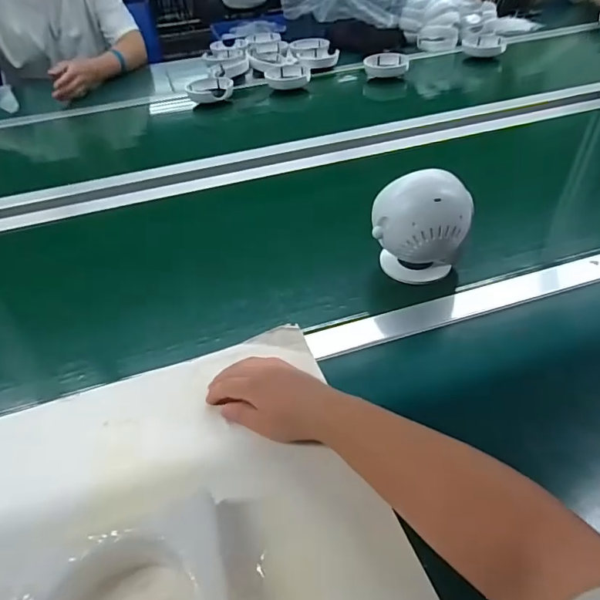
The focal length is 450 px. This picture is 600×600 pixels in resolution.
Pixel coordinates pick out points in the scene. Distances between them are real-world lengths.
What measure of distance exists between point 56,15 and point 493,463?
5.373 ft

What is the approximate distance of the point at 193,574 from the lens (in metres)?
0.315

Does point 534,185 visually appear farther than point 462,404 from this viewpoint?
Yes

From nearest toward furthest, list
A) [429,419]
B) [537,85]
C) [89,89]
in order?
1. [429,419]
2. [89,89]
3. [537,85]

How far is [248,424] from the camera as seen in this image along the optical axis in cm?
41.3

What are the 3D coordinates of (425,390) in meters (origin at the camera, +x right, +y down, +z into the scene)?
(0.138, 0.100, 0.493)

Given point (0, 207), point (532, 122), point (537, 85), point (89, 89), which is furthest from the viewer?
point (537, 85)

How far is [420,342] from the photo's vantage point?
0.518 meters

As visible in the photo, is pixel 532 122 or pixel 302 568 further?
pixel 532 122

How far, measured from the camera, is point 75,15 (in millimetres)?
1342

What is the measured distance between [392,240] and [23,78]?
4.563 feet

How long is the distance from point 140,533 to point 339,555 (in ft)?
0.500

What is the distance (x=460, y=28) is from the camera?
4.381 ft

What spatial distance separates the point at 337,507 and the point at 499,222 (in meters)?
1.055

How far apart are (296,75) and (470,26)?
573 mm

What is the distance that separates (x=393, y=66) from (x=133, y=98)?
0.825 m

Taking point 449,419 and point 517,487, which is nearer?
point 517,487

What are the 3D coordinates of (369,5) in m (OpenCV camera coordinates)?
(0.229, -0.981, 1.489)

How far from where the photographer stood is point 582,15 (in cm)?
162.7

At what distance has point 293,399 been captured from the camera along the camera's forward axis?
0.403 m

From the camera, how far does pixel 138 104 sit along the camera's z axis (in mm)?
1465

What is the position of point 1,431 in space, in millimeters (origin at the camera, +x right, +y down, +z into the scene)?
(-289, 128, 435)

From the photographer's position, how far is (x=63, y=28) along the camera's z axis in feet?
4.444
